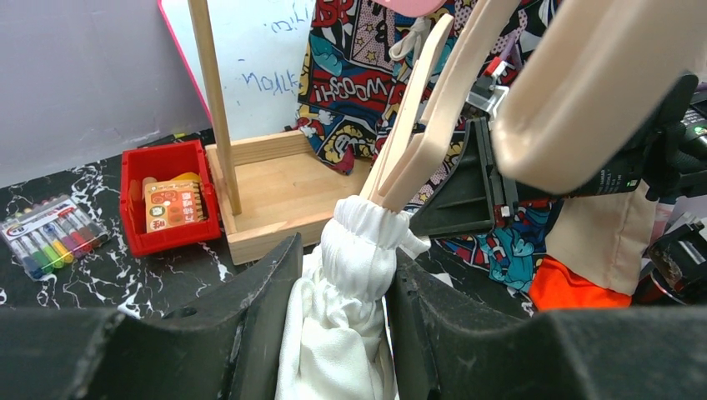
Q: Is point (214, 197) at a shallower depth than point (517, 150)?
[A] No
[B] Yes
A: [A]
Q: Is point (42, 147) at a shallower depth than point (603, 248)?
[A] No
[B] Yes
A: [A]
Q: Is point (98, 49) at a shallower depth than point (329, 233)?
[A] No
[B] Yes
A: [A]
